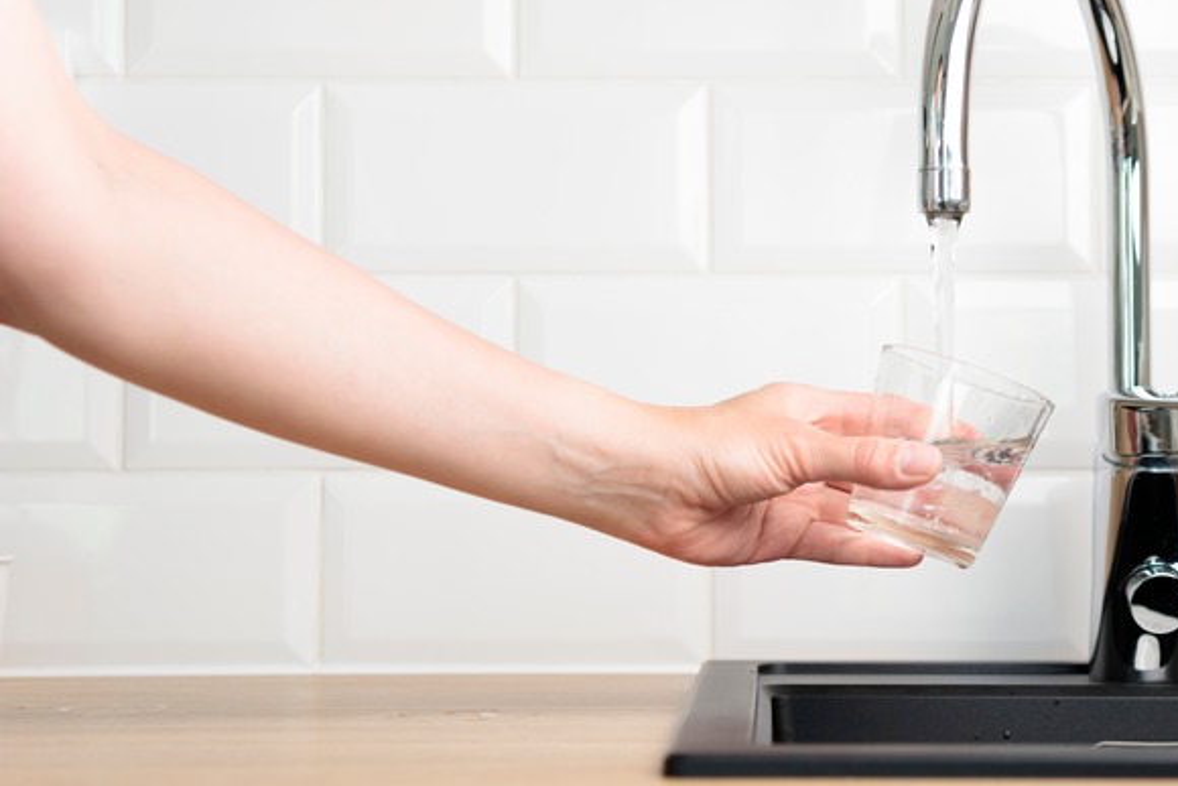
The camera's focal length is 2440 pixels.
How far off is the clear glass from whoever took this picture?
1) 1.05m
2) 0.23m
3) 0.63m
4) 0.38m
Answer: 1)
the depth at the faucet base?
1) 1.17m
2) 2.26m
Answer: 1)
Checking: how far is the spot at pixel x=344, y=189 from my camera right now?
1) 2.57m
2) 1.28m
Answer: 2)
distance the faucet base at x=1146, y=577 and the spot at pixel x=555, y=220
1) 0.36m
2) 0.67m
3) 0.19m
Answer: 1)
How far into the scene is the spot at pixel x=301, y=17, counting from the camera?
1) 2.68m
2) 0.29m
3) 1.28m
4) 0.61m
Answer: 3)
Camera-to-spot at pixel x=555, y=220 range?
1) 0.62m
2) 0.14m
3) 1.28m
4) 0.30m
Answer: 3)
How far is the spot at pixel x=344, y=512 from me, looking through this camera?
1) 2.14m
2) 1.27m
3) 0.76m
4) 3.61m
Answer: 2)
